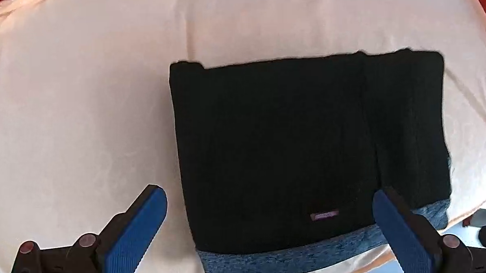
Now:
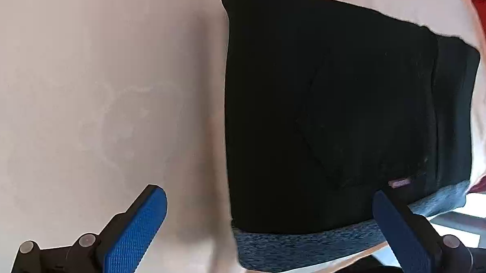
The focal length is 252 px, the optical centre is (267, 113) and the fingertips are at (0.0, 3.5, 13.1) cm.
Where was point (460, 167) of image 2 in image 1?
[417, 192]
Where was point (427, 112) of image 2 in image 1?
[358, 146]
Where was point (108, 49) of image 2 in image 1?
[104, 127]
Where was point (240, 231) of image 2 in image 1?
[206, 253]
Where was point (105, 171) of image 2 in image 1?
[112, 207]
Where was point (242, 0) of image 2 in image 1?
[178, 84]
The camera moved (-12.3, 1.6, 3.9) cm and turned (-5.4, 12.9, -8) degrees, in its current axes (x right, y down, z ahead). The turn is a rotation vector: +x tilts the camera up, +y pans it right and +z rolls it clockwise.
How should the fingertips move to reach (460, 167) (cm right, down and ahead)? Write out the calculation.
Match in image 1: (417, 192)
Lens distortion: too large to triangulate
Depth ≈ 21.9 cm
Right of the camera ≈ 22.0 cm
Down from the camera ≈ 6.1 cm
From the fingertips = (right, down, depth) − fingertips = (22.0, 6.1, 21.9) − (0.0, 3.5, 13.1) = (22.0, 2.6, 8.8) cm
Between the fingers? no
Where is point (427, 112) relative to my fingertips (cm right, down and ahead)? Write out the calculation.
Match in image 1: (358, 146)
Lens distortion: too large to triangulate
Depth ≈ 21.5 cm
Right of the camera ≈ 15.9 cm
Down from the camera ≈ -0.2 cm
From the fingertips = (right, down, depth) − fingertips = (15.9, -0.2, 21.5) − (0.0, 3.5, 13.1) = (15.9, -3.7, 8.4) cm
Between the fingers? no
